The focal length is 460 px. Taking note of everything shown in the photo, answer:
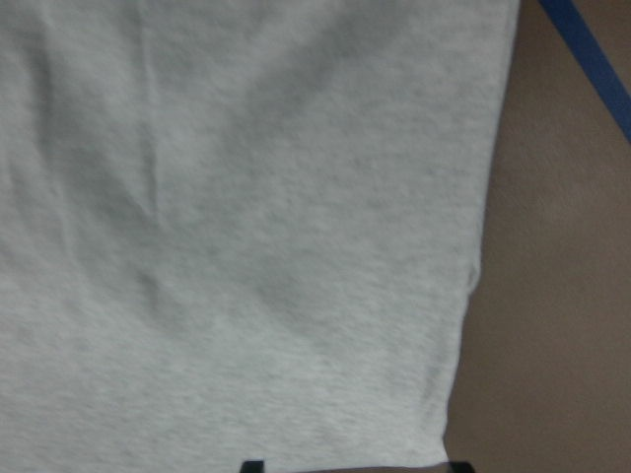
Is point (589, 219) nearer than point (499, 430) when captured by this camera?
Yes

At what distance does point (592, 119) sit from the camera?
0.633 feet

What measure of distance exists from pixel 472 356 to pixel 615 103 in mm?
132

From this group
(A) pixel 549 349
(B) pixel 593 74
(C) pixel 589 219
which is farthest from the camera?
(A) pixel 549 349

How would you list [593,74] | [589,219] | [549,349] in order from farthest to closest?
[549,349], [589,219], [593,74]

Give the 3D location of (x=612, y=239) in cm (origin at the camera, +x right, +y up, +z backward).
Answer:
(13.6, -0.2, -21.0)

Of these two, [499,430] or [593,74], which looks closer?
[593,74]

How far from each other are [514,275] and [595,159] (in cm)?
6.2

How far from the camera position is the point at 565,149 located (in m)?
0.198

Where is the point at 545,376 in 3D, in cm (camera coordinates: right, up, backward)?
(11.7, -7.3, -23.4)

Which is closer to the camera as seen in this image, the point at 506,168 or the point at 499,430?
the point at 506,168

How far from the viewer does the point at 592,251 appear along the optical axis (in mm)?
211

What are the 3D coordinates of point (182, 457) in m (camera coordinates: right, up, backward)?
(-0.073, -0.121, -0.248)

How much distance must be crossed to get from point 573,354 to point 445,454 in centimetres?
8.6

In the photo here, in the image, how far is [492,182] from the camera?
202 mm

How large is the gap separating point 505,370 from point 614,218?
90 millimetres

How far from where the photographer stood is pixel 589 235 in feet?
0.685

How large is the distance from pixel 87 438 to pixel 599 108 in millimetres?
297

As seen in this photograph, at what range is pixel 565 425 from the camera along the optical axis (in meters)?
0.243

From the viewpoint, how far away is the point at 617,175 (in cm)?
20.0

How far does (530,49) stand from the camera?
0.606 feet

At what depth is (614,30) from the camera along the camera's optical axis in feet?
0.593

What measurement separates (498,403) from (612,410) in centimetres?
6.1
